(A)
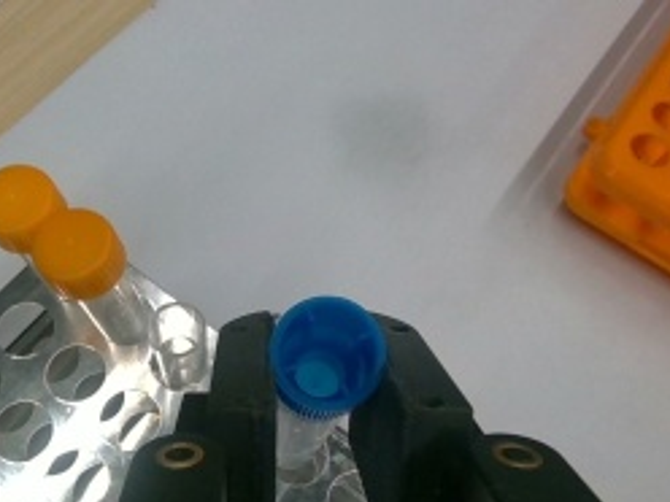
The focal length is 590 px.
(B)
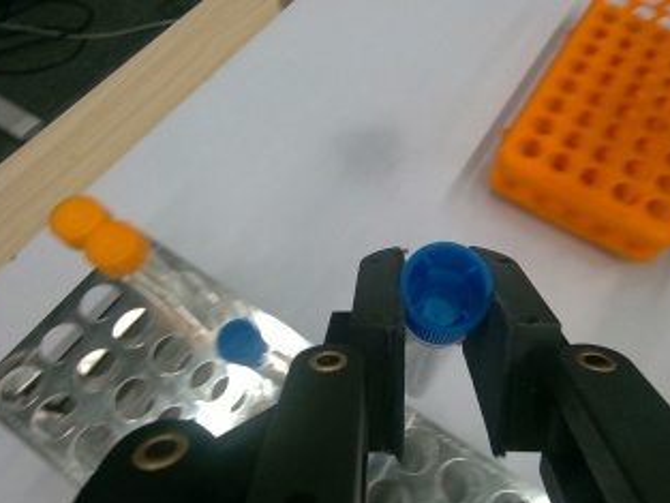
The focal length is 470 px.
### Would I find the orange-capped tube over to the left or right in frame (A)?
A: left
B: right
A: left

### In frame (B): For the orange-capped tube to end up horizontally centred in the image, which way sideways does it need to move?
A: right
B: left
A: right

